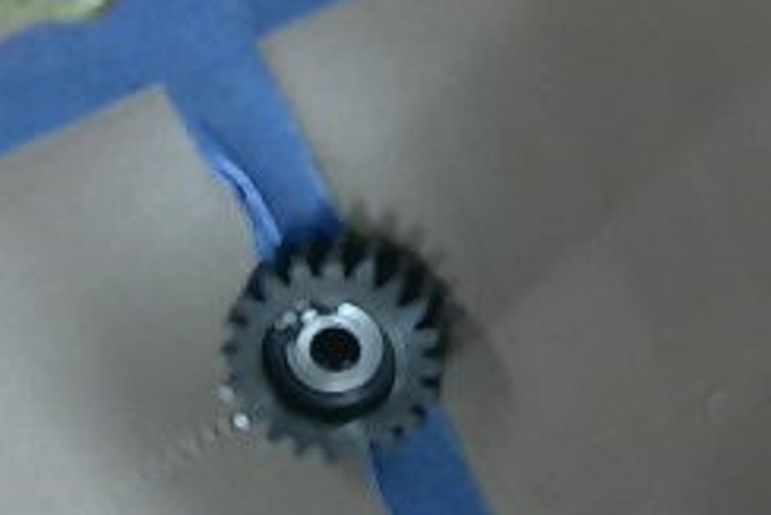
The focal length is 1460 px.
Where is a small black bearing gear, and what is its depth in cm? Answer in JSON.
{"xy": [333, 330], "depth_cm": 14.6}
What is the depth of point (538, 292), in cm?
15.3
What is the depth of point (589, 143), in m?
0.150
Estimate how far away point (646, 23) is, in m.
0.147
